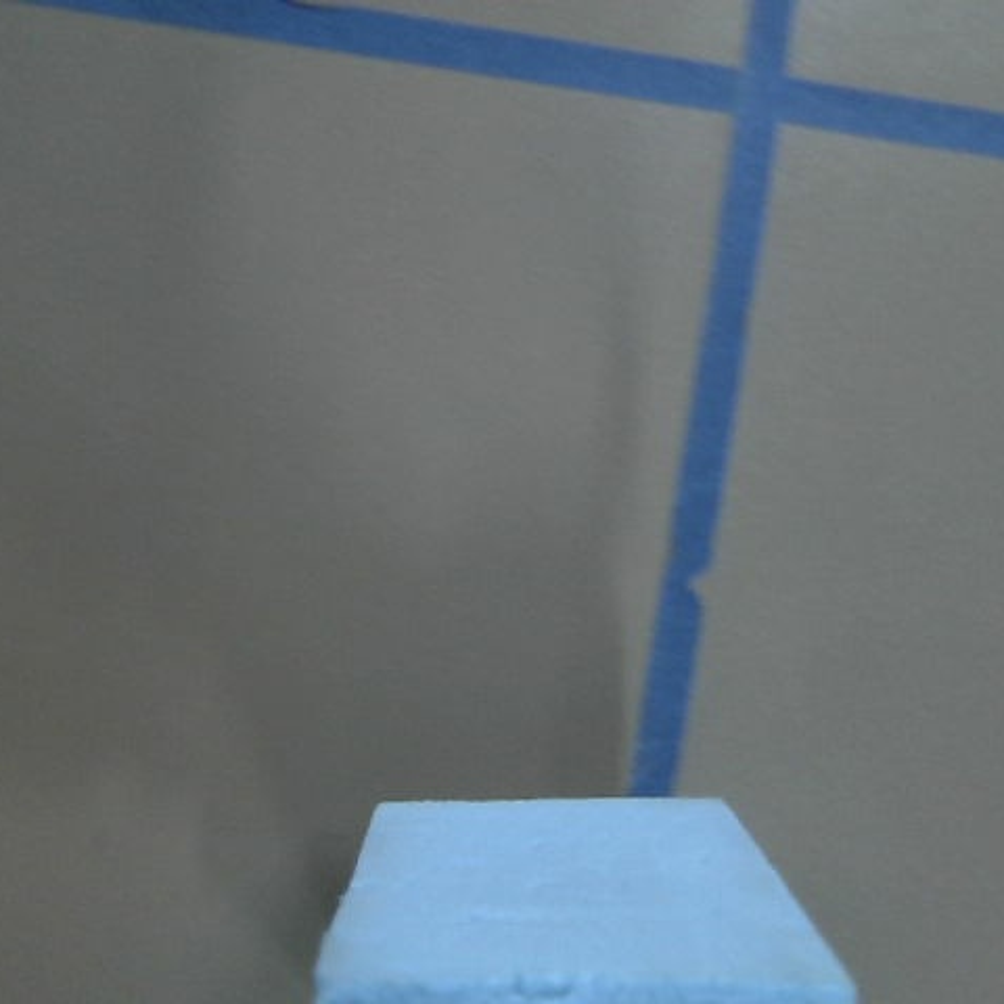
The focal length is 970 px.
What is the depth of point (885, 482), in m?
0.206
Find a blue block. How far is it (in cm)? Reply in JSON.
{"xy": [567, 900], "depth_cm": 12.4}
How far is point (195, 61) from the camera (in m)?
0.198
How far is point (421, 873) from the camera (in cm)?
13.0
